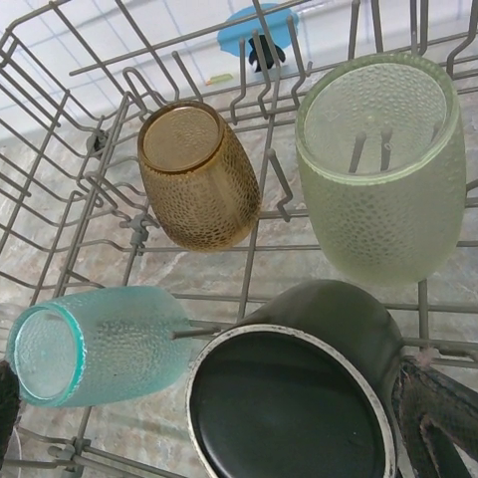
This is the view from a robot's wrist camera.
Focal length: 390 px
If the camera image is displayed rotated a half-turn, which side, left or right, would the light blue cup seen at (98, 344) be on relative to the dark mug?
right
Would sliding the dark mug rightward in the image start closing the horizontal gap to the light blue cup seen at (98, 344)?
no
